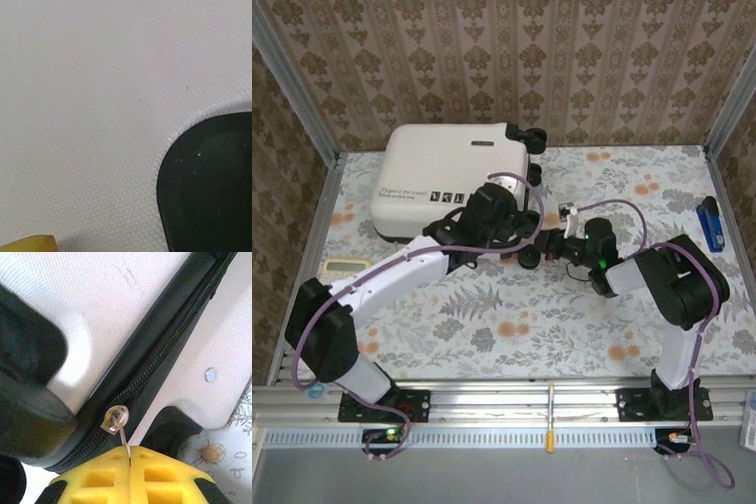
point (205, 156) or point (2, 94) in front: point (205, 156)
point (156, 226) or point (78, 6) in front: point (156, 226)
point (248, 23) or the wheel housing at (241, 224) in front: wheel housing at (241, 224)
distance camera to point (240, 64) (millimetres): 109
